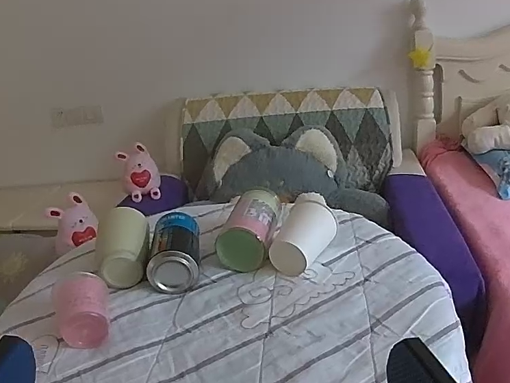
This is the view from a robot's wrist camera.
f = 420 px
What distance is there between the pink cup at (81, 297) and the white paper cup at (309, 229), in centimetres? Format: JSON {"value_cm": 29.0}
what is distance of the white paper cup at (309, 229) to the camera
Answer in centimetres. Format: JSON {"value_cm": 52.6}
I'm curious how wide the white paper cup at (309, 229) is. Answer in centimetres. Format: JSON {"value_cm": 6.1}
